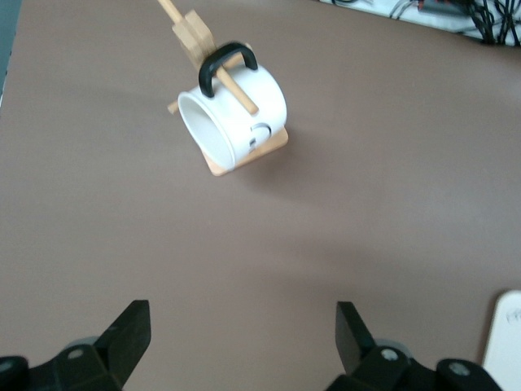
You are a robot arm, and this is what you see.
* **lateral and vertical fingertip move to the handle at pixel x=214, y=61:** Left 34 mm, then up 176 mm
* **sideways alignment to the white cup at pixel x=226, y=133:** Left 26 mm
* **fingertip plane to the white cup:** 157 mm
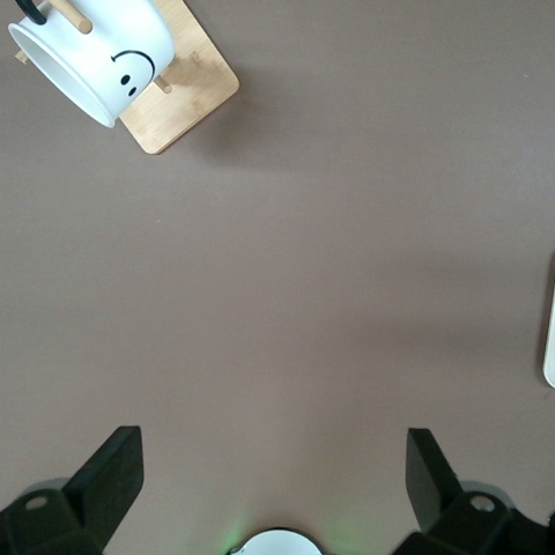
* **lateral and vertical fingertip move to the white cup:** Left 138 mm, then up 208 mm
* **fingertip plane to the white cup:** 188 mm
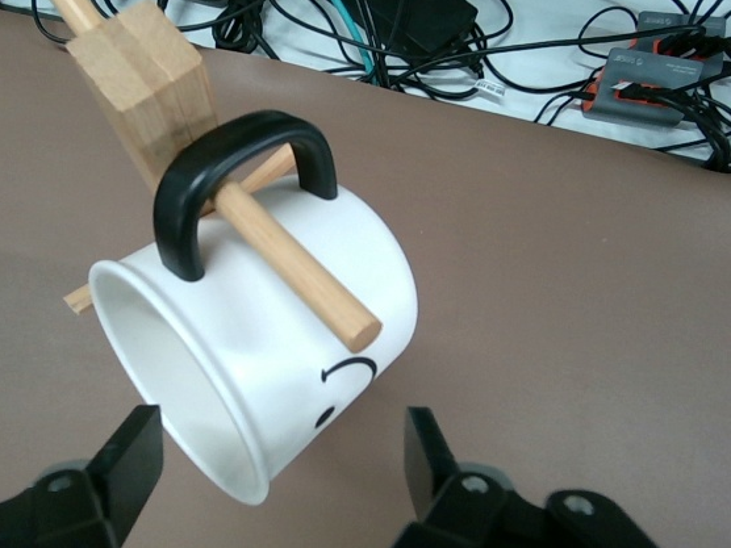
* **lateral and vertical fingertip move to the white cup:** Left 9 mm, then up 30 mm
